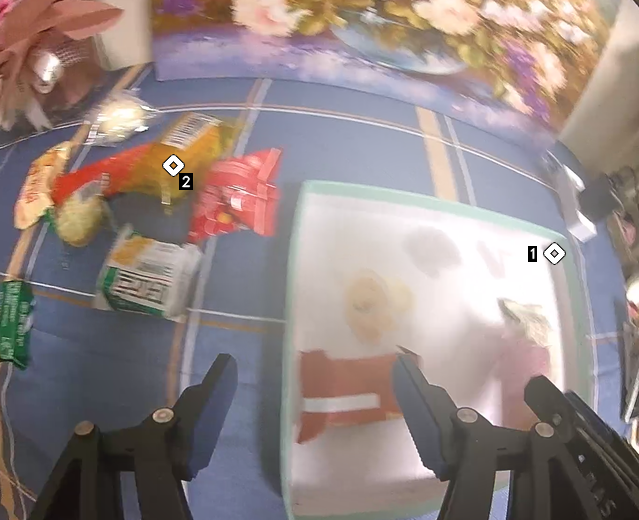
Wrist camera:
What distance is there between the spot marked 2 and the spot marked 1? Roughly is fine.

Straight line: 0.39 metres.

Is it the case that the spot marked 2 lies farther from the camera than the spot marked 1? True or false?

False

